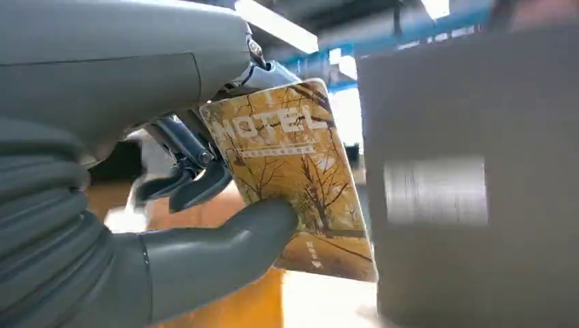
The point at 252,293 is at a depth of 21.5 centimeters.
